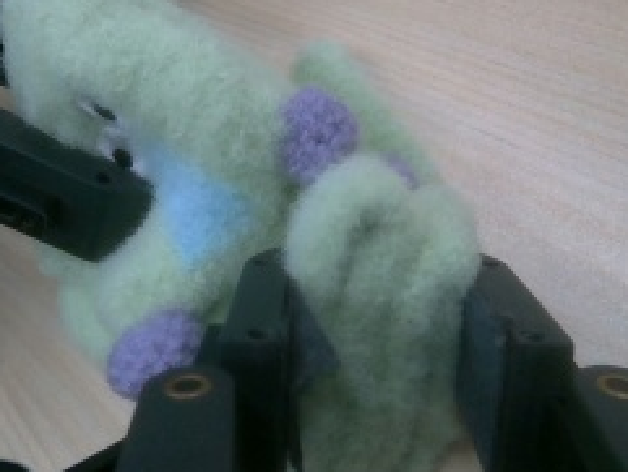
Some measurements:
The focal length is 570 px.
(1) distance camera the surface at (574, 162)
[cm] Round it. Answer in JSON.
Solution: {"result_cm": 11}
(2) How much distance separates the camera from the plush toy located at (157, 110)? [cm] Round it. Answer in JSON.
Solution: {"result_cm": 11}
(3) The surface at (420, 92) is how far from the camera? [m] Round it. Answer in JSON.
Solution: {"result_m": 0.14}
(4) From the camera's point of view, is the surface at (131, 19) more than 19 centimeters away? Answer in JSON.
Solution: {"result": false}
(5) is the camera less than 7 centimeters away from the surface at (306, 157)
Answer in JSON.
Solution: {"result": false}
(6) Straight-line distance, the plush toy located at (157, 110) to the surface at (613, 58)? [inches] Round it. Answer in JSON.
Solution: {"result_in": 4}
